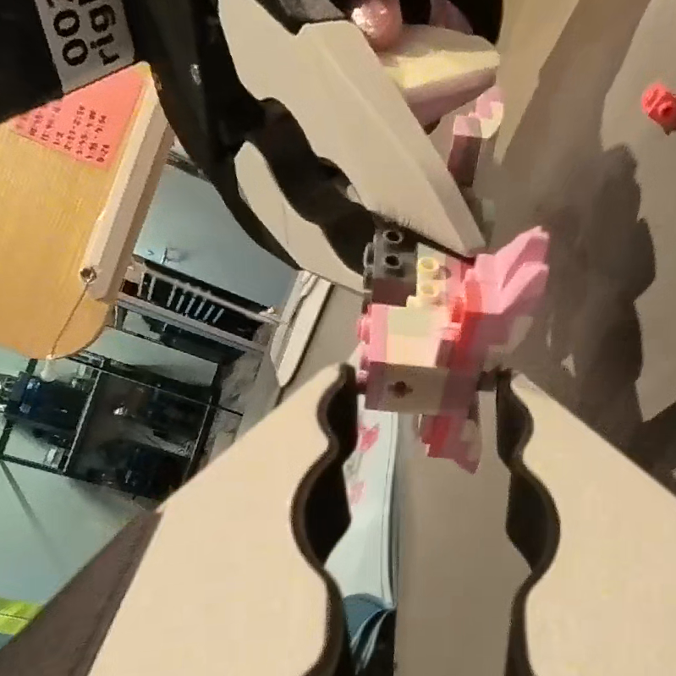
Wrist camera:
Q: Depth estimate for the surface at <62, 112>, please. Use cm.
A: Around 58.6 centimeters.
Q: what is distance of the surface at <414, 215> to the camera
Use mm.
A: Around 160 millimeters.
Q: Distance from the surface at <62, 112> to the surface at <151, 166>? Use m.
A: Around 0.074 meters.
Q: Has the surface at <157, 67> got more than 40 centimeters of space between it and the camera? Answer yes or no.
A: No.
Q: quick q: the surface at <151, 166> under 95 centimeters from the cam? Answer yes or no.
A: Yes.
